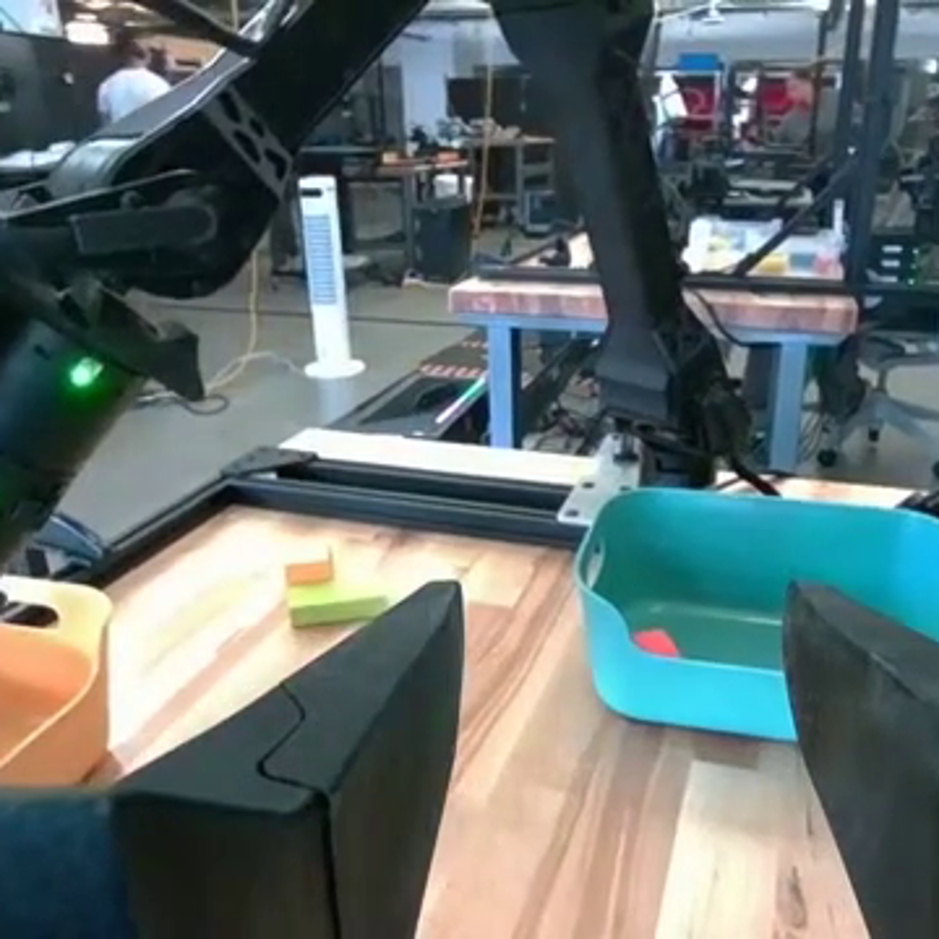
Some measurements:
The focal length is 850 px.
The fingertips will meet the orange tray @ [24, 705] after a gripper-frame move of 288 millimetres left, 206 millimetres down and 272 millimetres forward.
